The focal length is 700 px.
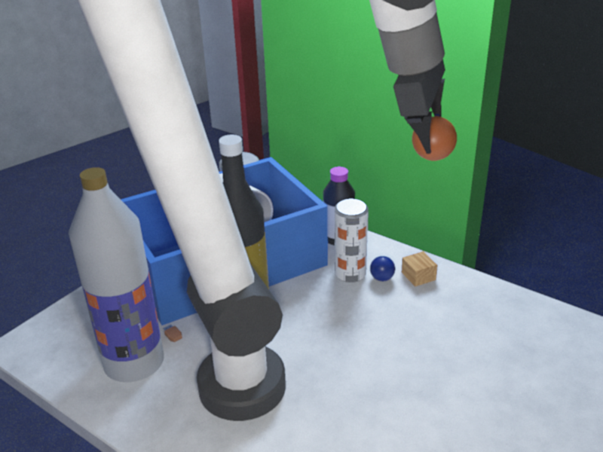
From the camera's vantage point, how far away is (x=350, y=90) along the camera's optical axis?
2.36 meters

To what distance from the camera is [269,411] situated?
0.92 meters

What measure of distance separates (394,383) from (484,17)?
133.2 cm

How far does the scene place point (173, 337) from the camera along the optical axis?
1042 mm

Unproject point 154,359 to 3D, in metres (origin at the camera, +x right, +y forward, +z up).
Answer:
(-0.208, 0.984, -0.189)

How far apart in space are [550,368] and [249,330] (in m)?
0.44

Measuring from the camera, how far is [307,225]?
1128mm

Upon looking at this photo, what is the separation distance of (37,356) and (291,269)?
41.3cm

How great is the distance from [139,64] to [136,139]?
0.09m

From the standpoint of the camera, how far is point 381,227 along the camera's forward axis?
8.398ft

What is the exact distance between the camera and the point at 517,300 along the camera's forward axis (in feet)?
3.62

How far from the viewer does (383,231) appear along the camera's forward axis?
256.3cm

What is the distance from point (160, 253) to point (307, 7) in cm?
134.7

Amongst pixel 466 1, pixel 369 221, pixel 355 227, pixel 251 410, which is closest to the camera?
pixel 251 410

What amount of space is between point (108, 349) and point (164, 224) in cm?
32.1

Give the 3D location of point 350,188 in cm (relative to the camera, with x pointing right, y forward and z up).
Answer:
(8.4, 119.9, 6.4)

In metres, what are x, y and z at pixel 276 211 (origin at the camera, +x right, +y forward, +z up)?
(-0.047, 1.305, 0.028)

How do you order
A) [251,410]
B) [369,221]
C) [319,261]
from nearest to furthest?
1. [251,410]
2. [319,261]
3. [369,221]

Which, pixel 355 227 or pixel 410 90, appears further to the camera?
pixel 355 227

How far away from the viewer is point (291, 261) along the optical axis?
114.9 centimetres

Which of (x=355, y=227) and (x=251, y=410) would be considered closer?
(x=251, y=410)

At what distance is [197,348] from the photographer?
1033mm

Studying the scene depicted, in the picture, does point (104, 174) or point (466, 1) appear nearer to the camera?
point (104, 174)
